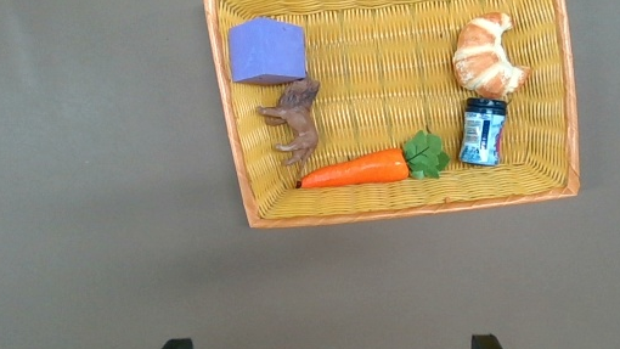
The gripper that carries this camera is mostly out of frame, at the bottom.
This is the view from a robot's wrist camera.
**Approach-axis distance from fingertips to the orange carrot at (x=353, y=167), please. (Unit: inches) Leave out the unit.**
16.7

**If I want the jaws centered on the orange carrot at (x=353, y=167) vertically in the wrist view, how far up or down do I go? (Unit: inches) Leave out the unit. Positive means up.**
+0.7

